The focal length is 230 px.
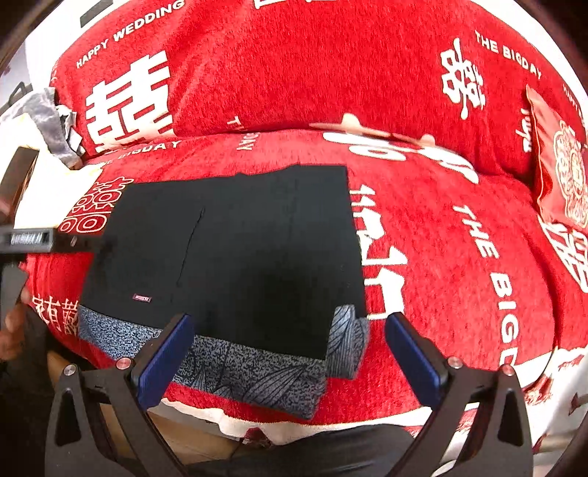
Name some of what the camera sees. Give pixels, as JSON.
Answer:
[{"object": "matching cushion", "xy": [559, 176]}]

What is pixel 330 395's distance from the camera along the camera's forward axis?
0.15 meters

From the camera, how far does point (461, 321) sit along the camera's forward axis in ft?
0.56

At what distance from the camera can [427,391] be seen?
0.06m

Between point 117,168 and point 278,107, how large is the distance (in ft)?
1.36

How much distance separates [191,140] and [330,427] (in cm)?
60.1

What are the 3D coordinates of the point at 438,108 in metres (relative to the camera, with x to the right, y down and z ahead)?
(0.326, -0.311, 0.337)

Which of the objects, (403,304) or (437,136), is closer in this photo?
(403,304)

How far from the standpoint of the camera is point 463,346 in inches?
6.23

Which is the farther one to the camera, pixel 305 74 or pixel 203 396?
pixel 305 74

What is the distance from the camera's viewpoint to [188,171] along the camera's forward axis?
0.36 metres

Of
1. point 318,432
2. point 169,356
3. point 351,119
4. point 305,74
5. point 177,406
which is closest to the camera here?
point 169,356

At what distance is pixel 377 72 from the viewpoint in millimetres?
321

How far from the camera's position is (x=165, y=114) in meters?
0.44

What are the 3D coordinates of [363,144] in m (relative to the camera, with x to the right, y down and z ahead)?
(0.153, -0.219, 0.409)

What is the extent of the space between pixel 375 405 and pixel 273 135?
0.49 metres

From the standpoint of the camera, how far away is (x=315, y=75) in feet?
1.14
